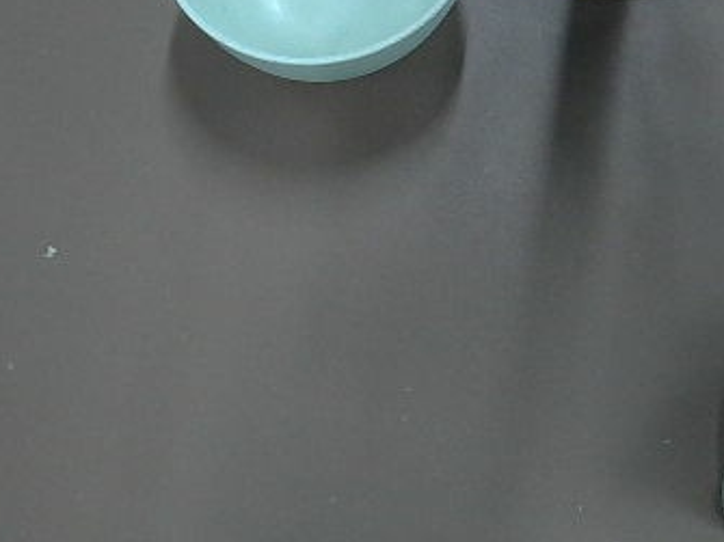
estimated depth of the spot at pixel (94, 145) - 0.456 metres
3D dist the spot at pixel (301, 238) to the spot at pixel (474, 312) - 0.081 metres
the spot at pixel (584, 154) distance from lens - 0.428 metres
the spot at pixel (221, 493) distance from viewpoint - 0.408 metres
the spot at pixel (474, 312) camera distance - 0.415 metres
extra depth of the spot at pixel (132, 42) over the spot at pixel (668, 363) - 0.066 metres
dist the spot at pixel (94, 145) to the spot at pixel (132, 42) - 0.053 metres
